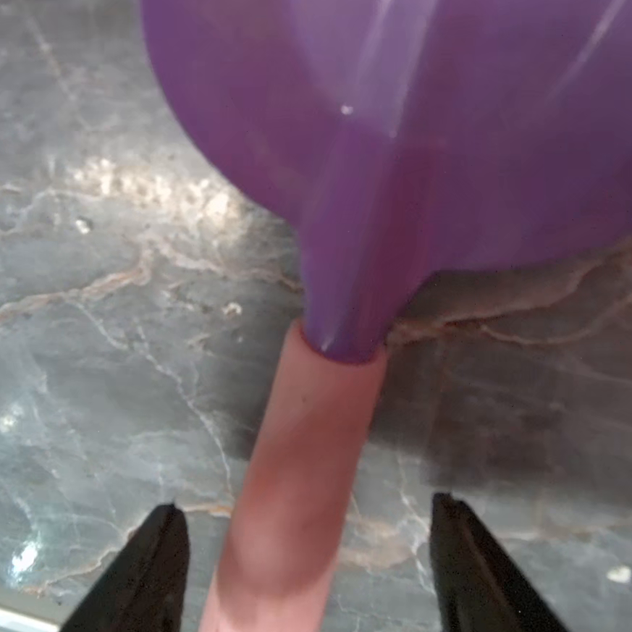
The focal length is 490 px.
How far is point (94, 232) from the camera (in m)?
0.090
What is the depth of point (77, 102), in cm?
8.0
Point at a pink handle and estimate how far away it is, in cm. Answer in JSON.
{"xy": [310, 432], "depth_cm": 8.0}
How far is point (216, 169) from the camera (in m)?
0.075
